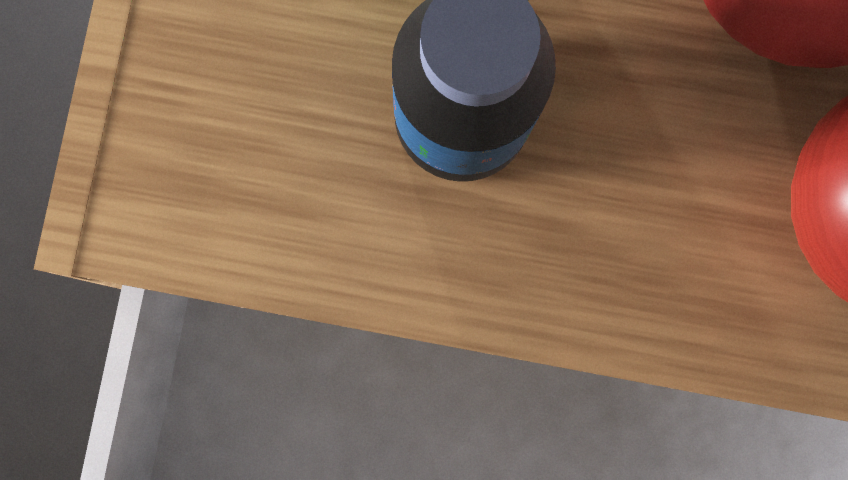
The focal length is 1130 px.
which is deeper pixel column 150, row 300 or the bottle near column 470, row 84

pixel column 150, row 300

How far is pixel column 131, row 226 from where the picture was taken?

around 36.9cm

I want the one farther from the camera, pixel column 845, row 6 or pixel column 475, row 187.

pixel column 475, row 187

Is pixel column 165, row 408 less than 24cm out from the lens?

no

Let me know the depth of pixel column 490, row 180.

around 37.2cm

Please tell me the depth of pixel column 337, row 0 as seen from the camera.

around 37.8cm

How far do you reckon the bottle near column 470, row 84 is from pixel column 475, row 187?

around 9.3cm

